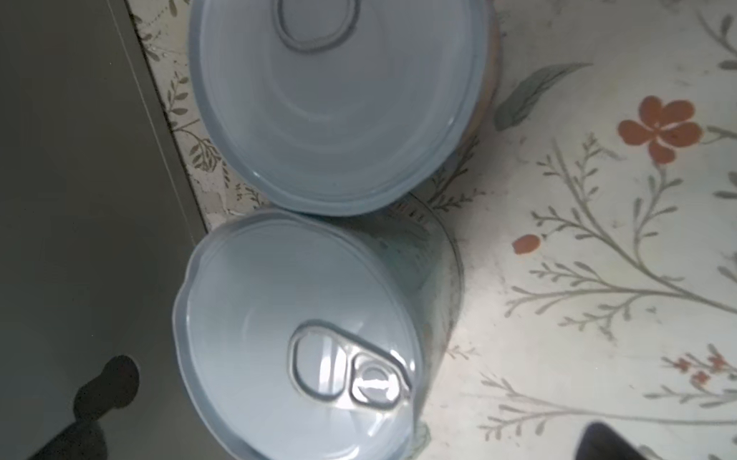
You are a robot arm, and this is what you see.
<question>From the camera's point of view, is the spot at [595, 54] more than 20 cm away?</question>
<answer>no</answer>
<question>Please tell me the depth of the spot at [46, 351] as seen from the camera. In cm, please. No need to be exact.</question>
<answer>14 cm</answer>
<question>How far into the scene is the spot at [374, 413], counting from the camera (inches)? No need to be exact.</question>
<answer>5 in</answer>
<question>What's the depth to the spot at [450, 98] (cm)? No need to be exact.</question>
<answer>10 cm</answer>
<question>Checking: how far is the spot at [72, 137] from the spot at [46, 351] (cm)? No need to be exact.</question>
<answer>7 cm</answer>
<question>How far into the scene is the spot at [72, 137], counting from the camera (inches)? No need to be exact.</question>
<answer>6 in</answer>
